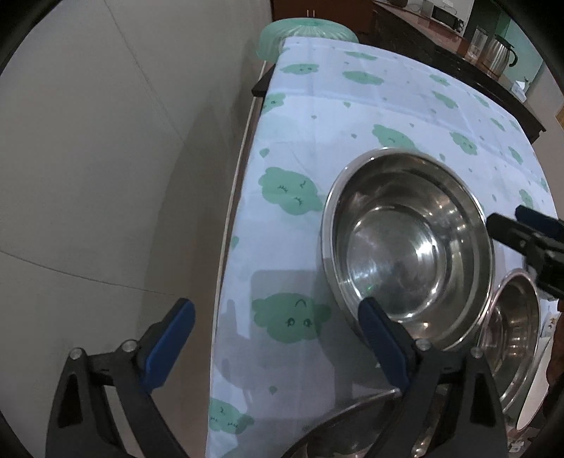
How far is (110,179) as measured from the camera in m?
0.280

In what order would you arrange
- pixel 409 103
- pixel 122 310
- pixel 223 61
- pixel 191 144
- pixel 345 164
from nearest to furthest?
1. pixel 345 164
2. pixel 409 103
3. pixel 122 310
4. pixel 191 144
5. pixel 223 61

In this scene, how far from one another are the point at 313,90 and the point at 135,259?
0.444m

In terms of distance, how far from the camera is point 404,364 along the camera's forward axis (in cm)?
6.0

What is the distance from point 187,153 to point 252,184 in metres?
0.431

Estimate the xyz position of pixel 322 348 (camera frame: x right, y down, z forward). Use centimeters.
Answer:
(4.1, 9.5, 17.1)

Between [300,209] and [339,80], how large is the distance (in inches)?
9.80

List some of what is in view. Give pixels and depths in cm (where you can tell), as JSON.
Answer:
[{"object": "cloud-print tablecloth", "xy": [317, 134], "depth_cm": 23.4}, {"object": "large steel bowl", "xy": [409, 247], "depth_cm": 19.0}, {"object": "grey wall", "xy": [105, 140], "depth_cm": 24.9}, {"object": "medium steel bowl", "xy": [514, 335]}, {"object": "white plate", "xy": [529, 405]}]

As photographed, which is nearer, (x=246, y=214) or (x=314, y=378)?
(x=314, y=378)

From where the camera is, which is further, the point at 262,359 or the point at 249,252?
the point at 249,252

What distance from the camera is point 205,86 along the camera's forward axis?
1.794ft

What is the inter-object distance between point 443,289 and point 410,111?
269mm

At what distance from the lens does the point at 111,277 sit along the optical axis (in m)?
0.302

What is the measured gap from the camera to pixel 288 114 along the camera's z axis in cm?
24.8

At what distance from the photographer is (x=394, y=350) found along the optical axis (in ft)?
0.227

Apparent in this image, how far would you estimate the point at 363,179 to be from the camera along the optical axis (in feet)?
0.529

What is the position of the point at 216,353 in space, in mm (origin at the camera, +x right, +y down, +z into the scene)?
(-55, 105, 177)

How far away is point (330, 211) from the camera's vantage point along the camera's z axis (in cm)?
14.3
